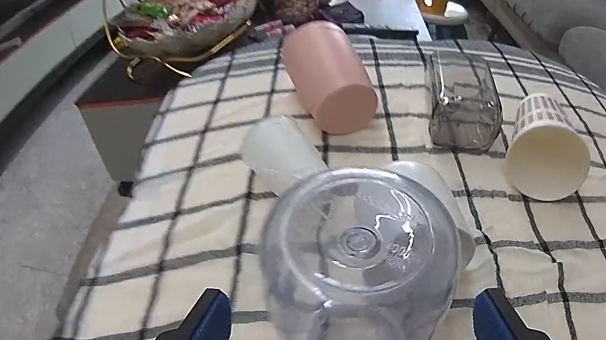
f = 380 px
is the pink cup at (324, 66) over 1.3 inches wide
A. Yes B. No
A. Yes
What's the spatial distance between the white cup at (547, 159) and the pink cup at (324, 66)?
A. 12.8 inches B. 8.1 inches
B. 8.1 inches
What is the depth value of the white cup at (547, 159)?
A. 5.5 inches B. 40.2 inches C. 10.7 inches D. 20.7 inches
C. 10.7 inches
